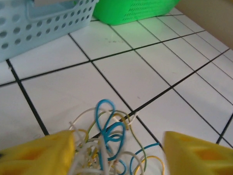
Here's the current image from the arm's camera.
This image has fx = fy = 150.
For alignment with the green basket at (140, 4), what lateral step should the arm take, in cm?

4.6cm right

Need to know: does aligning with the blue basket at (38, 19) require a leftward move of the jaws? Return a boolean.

true

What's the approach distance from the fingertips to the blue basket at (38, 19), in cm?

12.3cm

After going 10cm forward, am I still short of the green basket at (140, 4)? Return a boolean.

true

